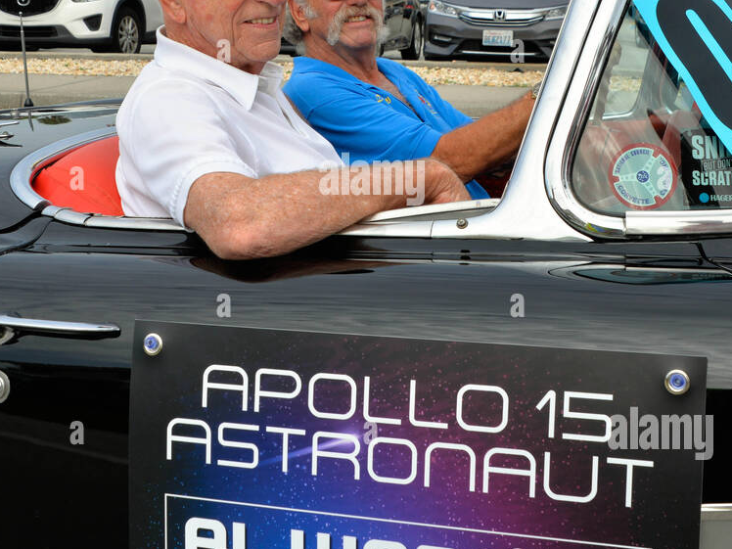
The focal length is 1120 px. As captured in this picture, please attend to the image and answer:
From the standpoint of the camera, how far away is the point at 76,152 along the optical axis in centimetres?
240

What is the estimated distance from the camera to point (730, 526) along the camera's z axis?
1448 mm

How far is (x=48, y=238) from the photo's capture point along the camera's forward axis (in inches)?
75.0

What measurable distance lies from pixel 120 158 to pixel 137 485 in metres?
0.78

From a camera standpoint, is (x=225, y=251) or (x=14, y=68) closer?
(x=225, y=251)

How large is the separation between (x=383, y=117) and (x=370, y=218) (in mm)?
966

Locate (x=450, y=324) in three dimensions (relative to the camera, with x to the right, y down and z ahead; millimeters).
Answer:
(119, 70, 1575)

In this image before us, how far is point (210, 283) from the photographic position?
1.71m

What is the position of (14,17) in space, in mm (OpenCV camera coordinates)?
(-4032, -2949, 12738)

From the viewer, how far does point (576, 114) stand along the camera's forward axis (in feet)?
5.65

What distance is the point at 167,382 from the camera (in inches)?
63.4

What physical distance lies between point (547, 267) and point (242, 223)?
1.58ft

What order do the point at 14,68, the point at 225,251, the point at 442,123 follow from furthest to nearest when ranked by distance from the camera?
the point at 14,68
the point at 442,123
the point at 225,251

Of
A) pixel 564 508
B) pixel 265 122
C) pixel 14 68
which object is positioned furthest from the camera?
pixel 14 68

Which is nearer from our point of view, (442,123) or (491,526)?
(491,526)

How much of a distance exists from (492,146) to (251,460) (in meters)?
1.07

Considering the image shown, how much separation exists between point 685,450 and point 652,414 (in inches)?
2.4

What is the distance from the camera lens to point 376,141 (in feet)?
9.03

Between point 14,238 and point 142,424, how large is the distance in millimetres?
490

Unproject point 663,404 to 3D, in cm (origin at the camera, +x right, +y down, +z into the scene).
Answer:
(39, 17, 146)

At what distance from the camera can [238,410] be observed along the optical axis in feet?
5.20

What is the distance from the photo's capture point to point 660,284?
5.29 feet

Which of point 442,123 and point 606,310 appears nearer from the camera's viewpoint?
point 606,310
